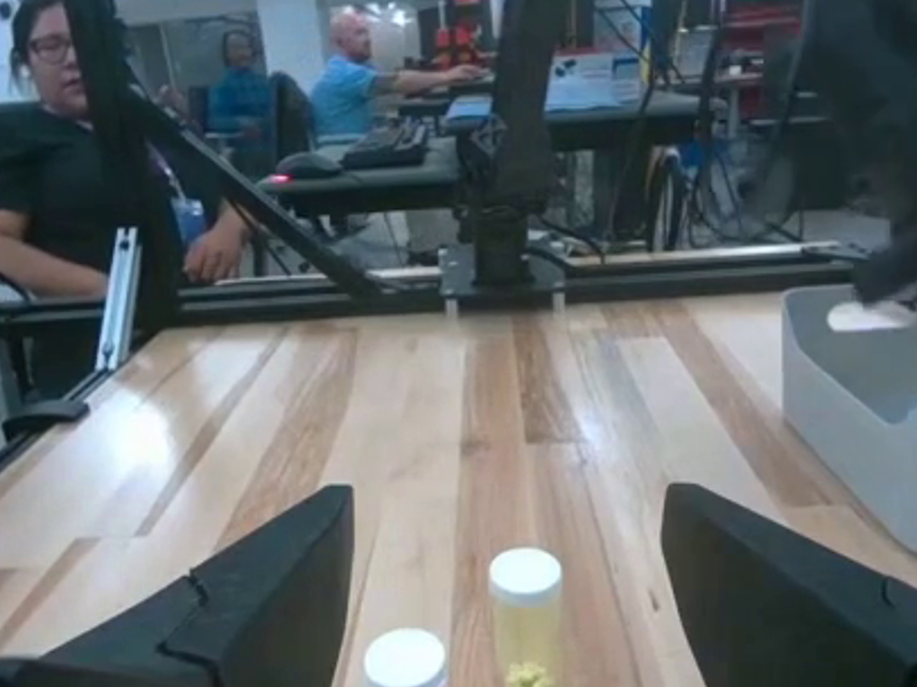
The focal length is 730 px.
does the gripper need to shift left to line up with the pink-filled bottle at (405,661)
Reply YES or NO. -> YES
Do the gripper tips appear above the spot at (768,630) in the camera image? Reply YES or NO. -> YES.
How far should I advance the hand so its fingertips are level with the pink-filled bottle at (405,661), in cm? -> Around 9.3 cm to go.
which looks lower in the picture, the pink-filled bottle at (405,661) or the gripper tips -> The pink-filled bottle at (405,661) is lower in the picture.
